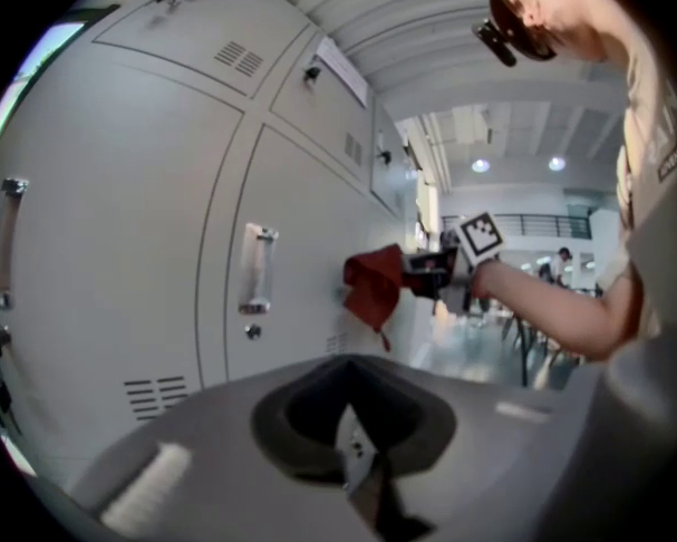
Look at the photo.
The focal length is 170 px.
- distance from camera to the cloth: 25.0 centimeters
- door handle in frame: true
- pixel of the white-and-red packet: no white-and-red packet in this image
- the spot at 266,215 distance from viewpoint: 20.3 centimeters
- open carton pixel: open carton not found
